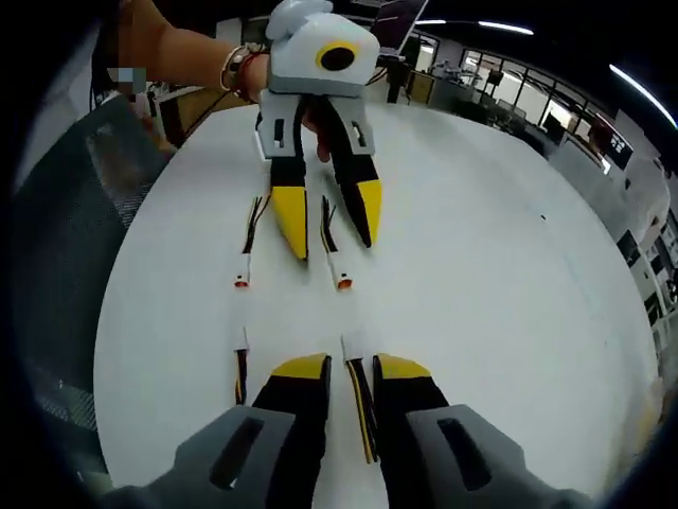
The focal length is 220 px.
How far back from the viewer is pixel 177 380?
98 mm

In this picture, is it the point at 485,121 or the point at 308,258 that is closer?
the point at 308,258

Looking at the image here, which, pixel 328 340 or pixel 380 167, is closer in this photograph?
pixel 328 340

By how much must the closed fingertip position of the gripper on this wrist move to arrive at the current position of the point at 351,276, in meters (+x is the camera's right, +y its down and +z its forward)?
(-0.008, -0.043, 0.032)

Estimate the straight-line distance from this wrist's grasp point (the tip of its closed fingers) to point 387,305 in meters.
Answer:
0.035

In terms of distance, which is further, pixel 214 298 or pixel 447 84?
pixel 447 84

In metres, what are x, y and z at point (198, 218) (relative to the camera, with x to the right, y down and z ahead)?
(-0.143, -0.039, 0.182)

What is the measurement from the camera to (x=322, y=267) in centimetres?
16.3

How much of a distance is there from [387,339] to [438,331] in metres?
0.037

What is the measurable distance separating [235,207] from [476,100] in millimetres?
5229

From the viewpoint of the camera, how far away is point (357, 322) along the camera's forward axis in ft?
0.457

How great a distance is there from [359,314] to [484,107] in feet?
16.676

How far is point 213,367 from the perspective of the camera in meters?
0.109

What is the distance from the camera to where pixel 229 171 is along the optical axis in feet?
0.768

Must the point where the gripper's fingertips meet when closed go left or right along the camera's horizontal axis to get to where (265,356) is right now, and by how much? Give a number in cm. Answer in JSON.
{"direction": "left", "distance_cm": 6.0}

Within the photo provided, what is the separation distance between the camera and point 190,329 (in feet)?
0.396

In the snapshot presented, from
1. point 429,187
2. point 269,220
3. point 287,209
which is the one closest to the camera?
point 287,209

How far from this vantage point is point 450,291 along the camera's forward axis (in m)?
0.160

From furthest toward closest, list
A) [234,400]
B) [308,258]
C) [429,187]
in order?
[429,187] → [308,258] → [234,400]

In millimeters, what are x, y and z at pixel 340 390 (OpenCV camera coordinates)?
(-3, 75, 112)

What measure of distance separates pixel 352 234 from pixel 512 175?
0.391m

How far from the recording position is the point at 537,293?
166mm

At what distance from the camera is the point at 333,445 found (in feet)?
0.298

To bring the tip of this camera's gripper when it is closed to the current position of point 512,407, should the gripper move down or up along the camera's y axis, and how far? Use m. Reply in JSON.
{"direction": "down", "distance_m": 0.053}

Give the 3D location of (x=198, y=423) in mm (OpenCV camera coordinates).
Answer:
(-88, 99, 84)

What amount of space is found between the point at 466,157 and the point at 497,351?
343mm

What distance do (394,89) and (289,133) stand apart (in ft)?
2.308
